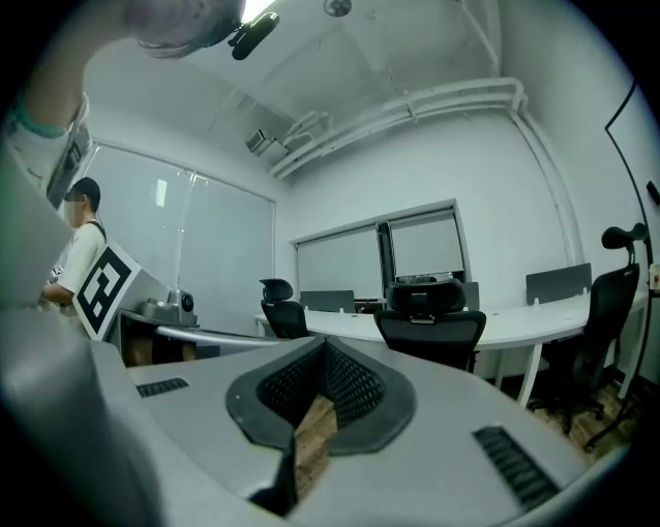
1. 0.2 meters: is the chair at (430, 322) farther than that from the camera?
yes
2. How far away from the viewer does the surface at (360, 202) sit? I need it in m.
approx. 1.66 meters
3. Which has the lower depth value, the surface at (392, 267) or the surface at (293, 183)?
the surface at (392, 267)
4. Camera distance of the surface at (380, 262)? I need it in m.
approx. 1.63 meters
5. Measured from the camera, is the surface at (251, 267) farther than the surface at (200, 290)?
yes
